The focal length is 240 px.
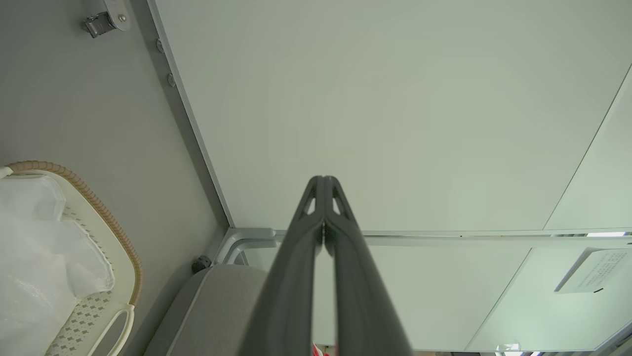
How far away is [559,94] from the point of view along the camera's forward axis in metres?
0.56

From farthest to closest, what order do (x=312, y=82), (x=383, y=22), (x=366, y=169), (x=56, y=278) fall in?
(x=366, y=169), (x=312, y=82), (x=383, y=22), (x=56, y=278)

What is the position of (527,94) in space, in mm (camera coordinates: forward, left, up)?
(566, -518, 231)

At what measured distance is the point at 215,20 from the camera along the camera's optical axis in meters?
0.55

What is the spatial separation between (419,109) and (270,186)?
0.50 meters

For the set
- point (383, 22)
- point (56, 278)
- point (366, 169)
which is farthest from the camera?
point (366, 169)

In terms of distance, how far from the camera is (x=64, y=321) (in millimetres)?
366

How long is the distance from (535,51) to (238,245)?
1.05 meters

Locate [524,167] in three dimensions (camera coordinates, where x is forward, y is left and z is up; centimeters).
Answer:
(66.1, -59.1, 5.7)

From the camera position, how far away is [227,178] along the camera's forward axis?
2.576ft

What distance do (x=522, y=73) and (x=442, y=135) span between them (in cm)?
21.9

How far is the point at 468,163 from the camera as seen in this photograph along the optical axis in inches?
27.05

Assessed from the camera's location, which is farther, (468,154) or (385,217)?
(385,217)

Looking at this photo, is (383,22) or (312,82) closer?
(383,22)

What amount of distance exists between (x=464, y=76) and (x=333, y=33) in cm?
33.2

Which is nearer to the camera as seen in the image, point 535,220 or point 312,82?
point 312,82

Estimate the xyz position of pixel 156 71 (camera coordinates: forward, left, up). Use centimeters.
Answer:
(57.6, 39.6, 28.7)

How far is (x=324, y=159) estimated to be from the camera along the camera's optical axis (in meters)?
0.73

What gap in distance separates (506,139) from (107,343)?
0.99 m

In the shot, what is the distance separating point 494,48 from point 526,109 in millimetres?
180

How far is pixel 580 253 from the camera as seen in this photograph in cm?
75.6

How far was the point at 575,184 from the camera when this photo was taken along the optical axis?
63.9 cm

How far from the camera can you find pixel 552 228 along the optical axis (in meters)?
0.73
